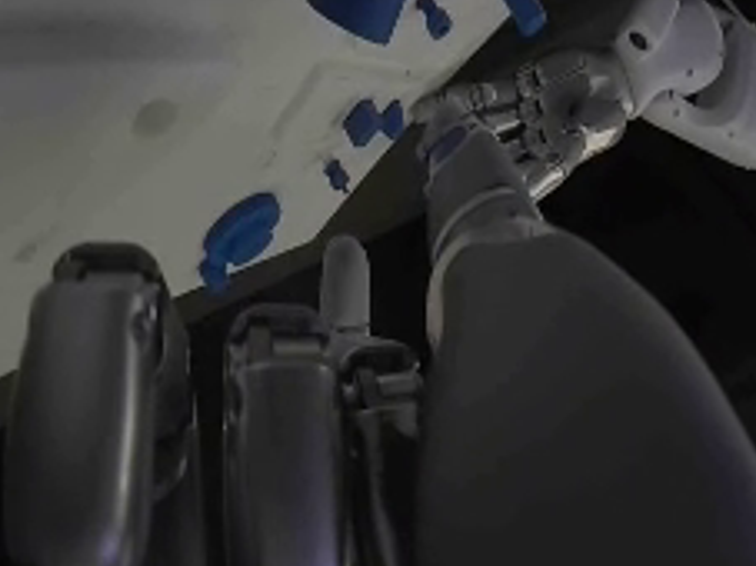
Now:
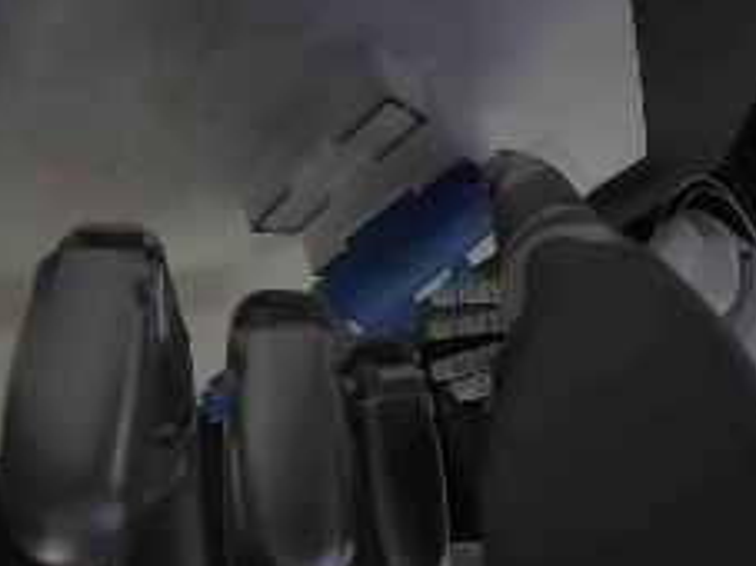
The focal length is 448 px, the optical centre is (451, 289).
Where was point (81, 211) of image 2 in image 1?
out of view
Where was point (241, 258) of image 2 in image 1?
out of view
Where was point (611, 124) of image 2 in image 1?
out of view
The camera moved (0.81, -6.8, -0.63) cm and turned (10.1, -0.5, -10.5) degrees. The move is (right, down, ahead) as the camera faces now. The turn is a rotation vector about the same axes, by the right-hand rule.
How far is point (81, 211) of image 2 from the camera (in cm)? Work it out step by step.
Same point in image 1: out of view, so can't triangulate
Depth ~ 9.7 cm
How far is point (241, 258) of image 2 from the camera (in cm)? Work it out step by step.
Same point in image 1: out of view, so can't triangulate
Depth ~ 16.5 cm
